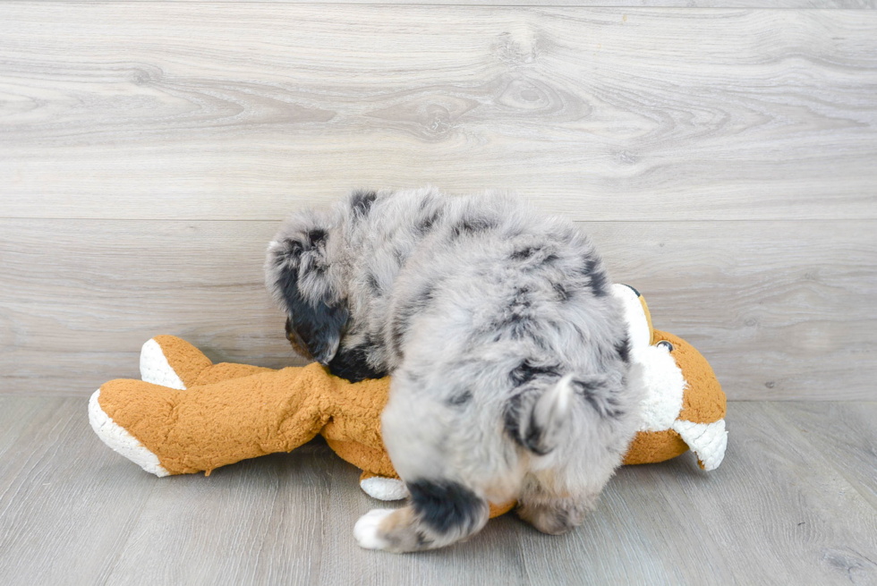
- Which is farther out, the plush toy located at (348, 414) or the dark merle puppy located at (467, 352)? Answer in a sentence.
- Of the plush toy located at (348, 414) and the dark merle puppy located at (467, 352), the more remote from the camera is the plush toy.
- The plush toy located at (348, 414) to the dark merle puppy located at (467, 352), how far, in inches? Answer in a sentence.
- The segment joining the plush toy located at (348, 414) and the dark merle puppy located at (467, 352) has a length of 6.7 inches.
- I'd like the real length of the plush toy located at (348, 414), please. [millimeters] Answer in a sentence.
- The actual length of the plush toy located at (348, 414) is close to 605 millimeters.
